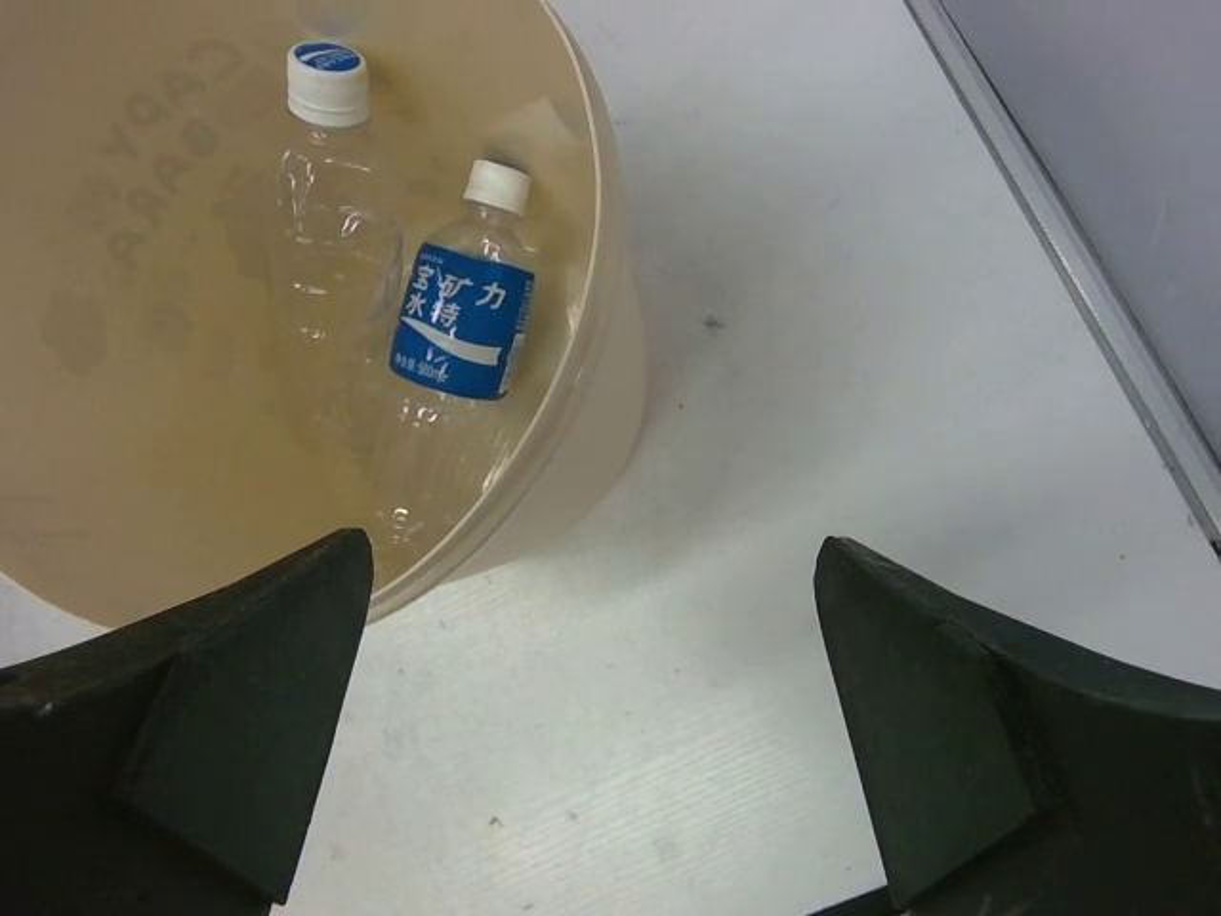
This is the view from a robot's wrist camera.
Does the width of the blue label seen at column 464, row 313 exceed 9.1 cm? no
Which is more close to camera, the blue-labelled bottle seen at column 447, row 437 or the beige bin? the beige bin
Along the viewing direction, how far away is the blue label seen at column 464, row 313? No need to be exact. 36 cm
